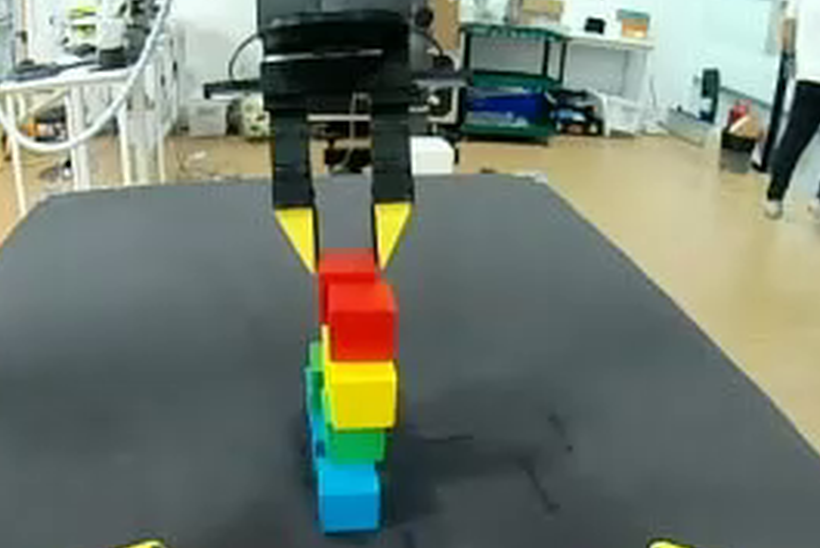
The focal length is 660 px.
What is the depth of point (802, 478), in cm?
38.1
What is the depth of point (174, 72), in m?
3.648
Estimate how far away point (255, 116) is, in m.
3.786
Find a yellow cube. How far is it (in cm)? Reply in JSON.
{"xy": [360, 391], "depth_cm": 30.8}
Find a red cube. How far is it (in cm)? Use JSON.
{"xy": [360, 317], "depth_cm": 30.2}
